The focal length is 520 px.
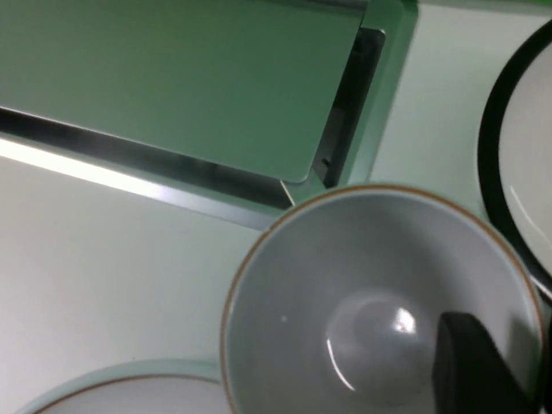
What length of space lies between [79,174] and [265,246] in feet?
0.457

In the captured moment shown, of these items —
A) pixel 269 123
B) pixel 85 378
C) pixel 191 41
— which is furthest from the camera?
pixel 191 41

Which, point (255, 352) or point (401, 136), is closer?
point (255, 352)

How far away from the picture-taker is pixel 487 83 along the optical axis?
0.203 meters

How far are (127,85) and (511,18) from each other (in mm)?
168

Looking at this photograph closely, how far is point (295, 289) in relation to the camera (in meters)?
0.140

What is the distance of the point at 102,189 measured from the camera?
23.4 centimetres

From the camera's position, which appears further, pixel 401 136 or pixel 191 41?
pixel 191 41

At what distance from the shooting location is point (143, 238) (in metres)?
0.222

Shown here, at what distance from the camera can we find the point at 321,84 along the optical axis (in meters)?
0.220

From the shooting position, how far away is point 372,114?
21.0 cm

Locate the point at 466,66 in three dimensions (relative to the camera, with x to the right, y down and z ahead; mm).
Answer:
(77, -57, 207)

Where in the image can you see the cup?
(357, 287)

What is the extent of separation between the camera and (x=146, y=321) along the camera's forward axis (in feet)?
0.690

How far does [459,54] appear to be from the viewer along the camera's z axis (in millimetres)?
210

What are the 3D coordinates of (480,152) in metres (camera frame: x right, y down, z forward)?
(0.060, -0.016, 0.149)

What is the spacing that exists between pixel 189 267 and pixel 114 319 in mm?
36
